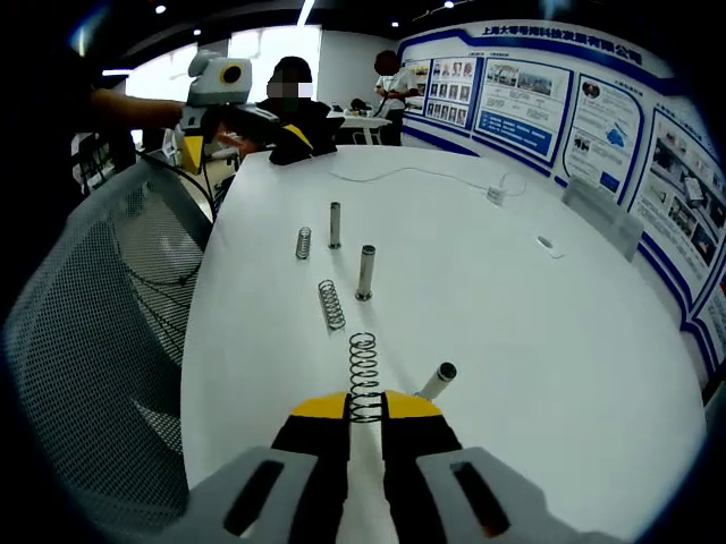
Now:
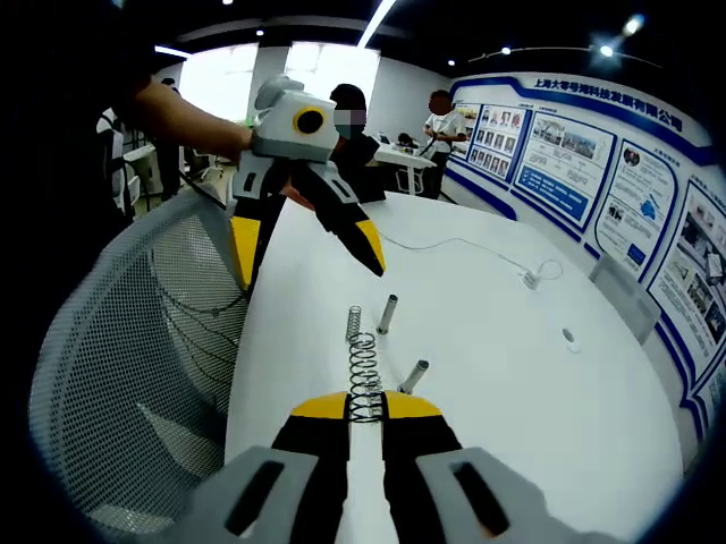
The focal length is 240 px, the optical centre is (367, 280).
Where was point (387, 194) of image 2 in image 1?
[338, 147]
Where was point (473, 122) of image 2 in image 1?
[425, 78]
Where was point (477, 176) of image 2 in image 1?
[435, 128]
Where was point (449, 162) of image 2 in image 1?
[406, 119]
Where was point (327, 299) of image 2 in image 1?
[278, 231]
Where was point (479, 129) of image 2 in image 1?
[432, 83]
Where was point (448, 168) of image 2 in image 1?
[405, 125]
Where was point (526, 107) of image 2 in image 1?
[477, 55]
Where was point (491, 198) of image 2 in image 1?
[453, 147]
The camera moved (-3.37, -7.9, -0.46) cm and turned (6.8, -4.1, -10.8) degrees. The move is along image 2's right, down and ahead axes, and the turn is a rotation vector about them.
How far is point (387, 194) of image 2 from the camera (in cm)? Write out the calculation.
Same point in image 1: (338, 147)
Lens distortion: too large to triangulate
Estimated depth ≈ 80.8 cm
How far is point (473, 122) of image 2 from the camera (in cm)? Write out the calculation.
Same point in image 1: (425, 78)
Lens distortion: too large to triangulate
Estimated depth ≈ 298.2 cm
